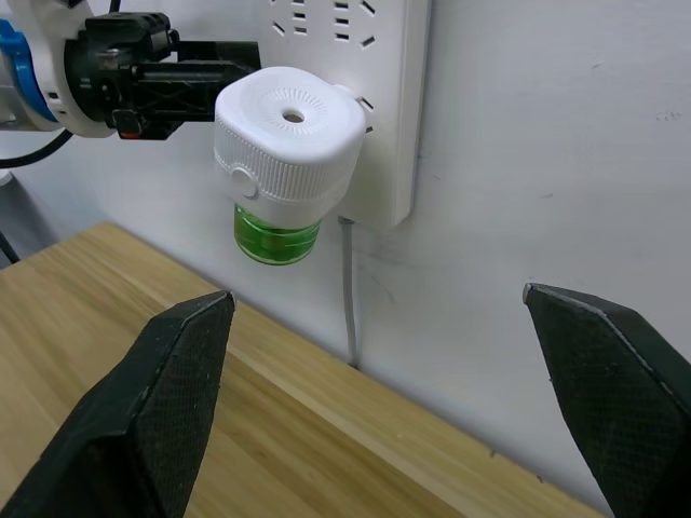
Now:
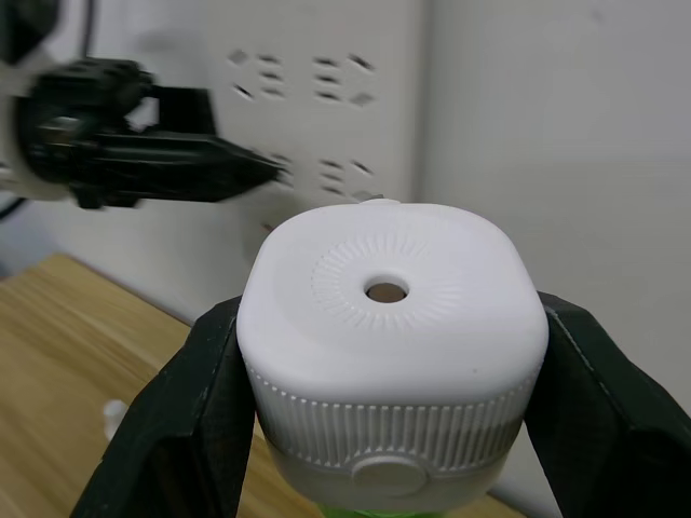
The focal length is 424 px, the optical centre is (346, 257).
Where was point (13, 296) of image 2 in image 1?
[65, 256]
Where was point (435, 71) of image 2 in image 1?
[441, 20]
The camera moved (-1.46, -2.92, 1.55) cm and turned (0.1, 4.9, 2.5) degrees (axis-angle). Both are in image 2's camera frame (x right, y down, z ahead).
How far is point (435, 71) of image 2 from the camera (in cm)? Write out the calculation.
In image 1: (441, 20)
Lens distortion: small
Corrected for the turn = (441, 20) rotated by (-0.1, -4.9, -2.5) degrees = (393, 21)
Shift in y = 21 - 71 = -50 px
Pixels from centre = 21 - 257 = -236 px
Depth = (focal length * move down - pixels from centre * move ahead) / shift = (424 * (-2.92) - (-236) * 1.55) / (-50) = (-1238.08 - (-365.8)) / (-50) = -872.28 / (-50) = 17.4 cm
